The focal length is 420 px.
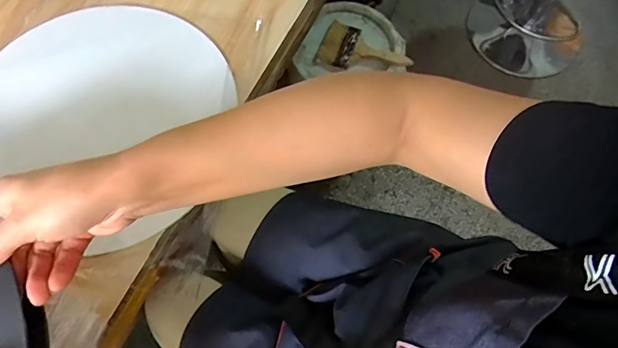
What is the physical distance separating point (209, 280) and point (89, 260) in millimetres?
228

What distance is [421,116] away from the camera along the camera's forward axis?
0.299 m

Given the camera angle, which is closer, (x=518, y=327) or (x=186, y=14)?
(x=518, y=327)

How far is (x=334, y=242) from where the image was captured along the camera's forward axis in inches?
21.86

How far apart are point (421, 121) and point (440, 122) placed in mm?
13

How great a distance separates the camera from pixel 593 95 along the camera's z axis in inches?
63.92

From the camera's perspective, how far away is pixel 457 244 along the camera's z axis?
54.3 cm

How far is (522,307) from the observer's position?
0.784 ft

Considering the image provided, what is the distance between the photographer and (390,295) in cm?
48.6

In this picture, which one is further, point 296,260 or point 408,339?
point 296,260

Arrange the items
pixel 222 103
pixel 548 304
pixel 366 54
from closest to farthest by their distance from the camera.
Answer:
pixel 548 304
pixel 222 103
pixel 366 54

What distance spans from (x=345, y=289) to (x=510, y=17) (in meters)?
1.299

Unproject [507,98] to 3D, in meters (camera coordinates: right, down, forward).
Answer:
(0.136, -0.052, 0.289)

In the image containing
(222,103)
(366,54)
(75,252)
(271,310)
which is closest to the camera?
(75,252)

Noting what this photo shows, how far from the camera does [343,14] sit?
3.193 ft

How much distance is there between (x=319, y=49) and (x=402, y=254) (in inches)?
21.77

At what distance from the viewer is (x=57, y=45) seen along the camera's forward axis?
0.466 meters

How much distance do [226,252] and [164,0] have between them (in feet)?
1.156

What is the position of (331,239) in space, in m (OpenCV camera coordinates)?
(0.029, 0.087, 0.558)

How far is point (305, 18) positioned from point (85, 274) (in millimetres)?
398

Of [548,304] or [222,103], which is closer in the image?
[548,304]

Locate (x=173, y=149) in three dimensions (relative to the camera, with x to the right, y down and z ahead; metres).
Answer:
(-0.087, -0.016, 0.271)

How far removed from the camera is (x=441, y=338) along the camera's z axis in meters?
0.291
